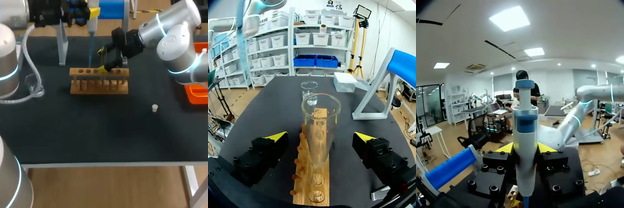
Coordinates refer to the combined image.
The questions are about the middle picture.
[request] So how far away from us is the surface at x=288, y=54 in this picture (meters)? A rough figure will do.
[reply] Roughly 1.56m
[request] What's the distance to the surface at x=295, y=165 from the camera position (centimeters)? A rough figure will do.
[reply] Roughly 19cm
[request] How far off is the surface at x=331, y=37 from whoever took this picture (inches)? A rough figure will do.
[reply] Roughly 50in
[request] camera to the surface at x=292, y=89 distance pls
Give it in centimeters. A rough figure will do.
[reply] Roughly 49cm
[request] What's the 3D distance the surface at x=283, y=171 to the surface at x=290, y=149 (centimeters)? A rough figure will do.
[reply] Roughly 7cm
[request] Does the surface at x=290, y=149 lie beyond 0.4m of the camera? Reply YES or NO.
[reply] NO
